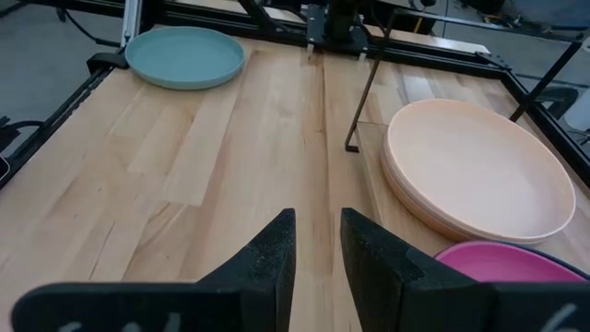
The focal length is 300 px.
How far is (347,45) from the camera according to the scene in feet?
1.911

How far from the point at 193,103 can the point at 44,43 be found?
241.2 centimetres

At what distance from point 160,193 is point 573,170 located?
0.589 m

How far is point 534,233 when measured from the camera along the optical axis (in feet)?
0.878

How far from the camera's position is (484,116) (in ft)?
1.183

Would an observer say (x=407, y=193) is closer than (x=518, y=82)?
Yes

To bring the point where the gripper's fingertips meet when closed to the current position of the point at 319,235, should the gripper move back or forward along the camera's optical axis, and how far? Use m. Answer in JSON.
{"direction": "forward", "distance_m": 0.200}

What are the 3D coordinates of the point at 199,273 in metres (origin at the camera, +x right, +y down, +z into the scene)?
(-0.083, 0.093, 0.264)

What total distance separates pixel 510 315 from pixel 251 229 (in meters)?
0.280

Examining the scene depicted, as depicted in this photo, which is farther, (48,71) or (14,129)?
(48,71)

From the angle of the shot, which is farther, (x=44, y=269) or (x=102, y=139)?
(x=102, y=139)

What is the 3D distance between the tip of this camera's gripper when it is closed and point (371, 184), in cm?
21.5

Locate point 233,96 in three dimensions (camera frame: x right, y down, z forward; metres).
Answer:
(-0.090, -0.109, 0.451)

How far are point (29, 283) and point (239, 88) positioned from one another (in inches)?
13.36

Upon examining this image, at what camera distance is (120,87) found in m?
0.426

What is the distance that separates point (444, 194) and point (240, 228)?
0.707 feet

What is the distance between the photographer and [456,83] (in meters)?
0.594

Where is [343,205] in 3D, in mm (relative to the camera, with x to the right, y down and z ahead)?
(57, 42, 342)

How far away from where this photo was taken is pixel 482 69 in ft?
2.041

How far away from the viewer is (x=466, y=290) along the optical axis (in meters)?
0.041

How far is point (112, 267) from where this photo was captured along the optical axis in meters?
0.256

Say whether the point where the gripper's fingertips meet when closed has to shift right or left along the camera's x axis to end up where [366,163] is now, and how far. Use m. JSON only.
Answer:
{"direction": "right", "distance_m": 0.070}

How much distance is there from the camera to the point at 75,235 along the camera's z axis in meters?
0.271

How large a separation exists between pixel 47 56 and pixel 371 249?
263.1 cm

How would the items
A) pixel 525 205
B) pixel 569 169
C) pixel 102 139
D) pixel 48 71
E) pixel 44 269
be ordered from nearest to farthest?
pixel 44 269 → pixel 525 205 → pixel 102 139 → pixel 569 169 → pixel 48 71

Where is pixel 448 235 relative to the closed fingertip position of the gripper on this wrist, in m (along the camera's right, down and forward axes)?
(0.132, 0.043, 0.164)

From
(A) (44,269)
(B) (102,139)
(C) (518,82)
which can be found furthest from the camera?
(C) (518,82)
